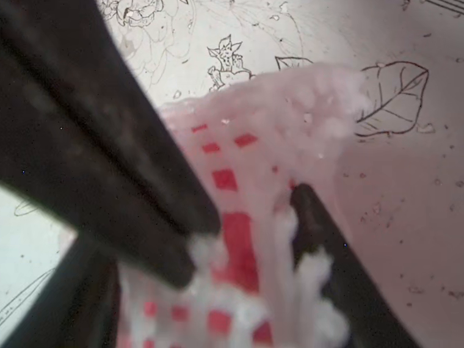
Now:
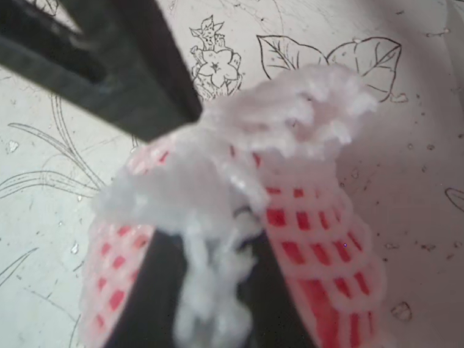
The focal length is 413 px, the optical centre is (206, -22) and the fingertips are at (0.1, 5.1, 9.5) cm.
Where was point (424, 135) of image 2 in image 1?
[453, 170]
